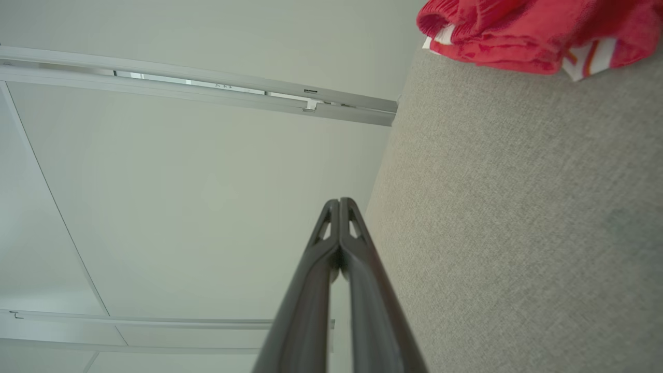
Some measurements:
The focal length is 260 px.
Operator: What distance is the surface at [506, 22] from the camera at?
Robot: 0.128 metres
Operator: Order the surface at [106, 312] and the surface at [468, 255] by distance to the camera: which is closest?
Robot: the surface at [468, 255]
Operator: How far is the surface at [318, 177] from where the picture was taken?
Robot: 0.748 metres
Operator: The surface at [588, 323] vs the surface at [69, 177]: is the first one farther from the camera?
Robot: no
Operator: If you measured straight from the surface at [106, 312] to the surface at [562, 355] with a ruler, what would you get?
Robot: 1.384 metres
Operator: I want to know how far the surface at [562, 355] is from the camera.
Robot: 0.119 metres
